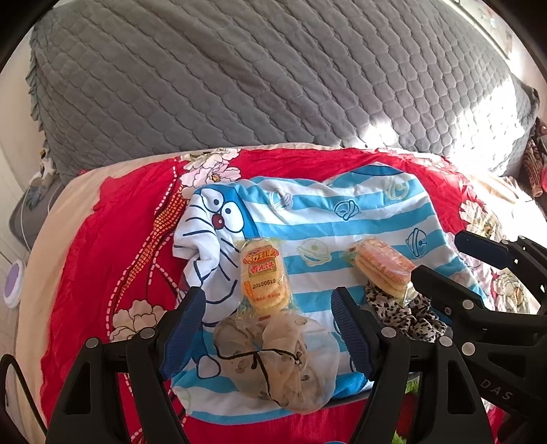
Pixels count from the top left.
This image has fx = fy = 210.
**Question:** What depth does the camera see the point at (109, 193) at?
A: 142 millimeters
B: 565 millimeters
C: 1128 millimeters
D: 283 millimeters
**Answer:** D: 283 millimeters

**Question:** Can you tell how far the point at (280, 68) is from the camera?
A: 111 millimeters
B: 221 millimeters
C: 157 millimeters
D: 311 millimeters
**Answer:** D: 311 millimeters

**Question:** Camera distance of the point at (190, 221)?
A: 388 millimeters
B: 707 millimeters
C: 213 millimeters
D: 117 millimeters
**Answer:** C: 213 millimeters

